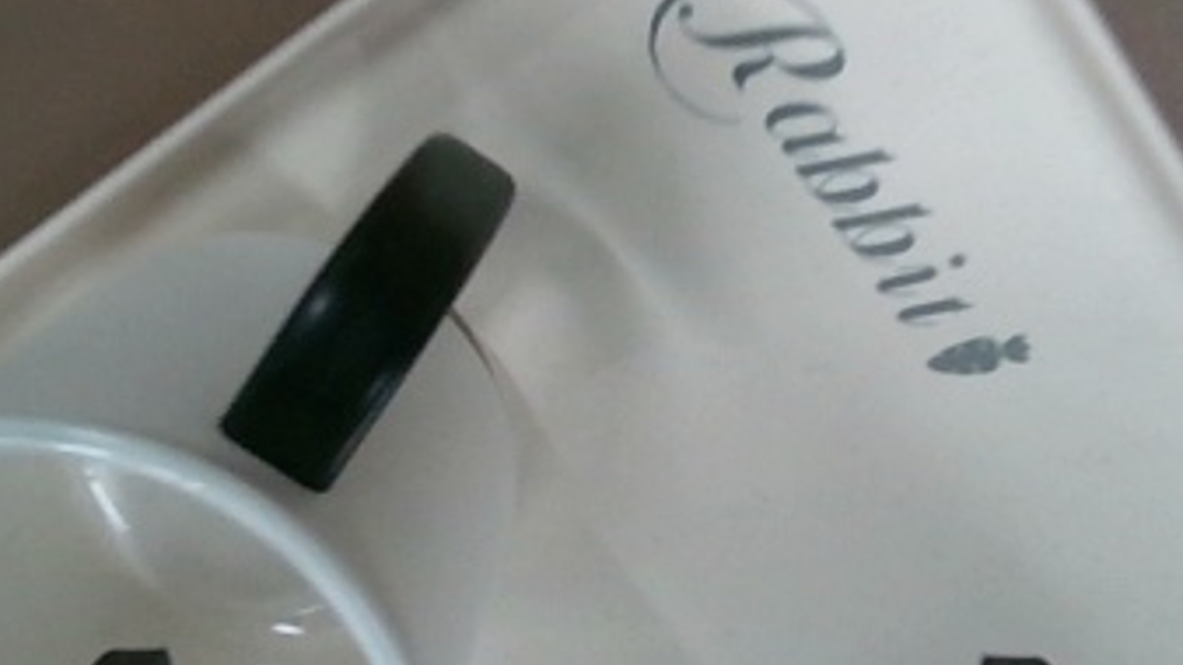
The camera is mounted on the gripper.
### Does the black handle @ column 358, row 327 have to move left or right to be centred horizontally in the picture?
Right

### Considering only width, is the black handle @ column 358, row 327 narrow enough to pass between fingers opened to 0.031 m? Return a boolean.
True

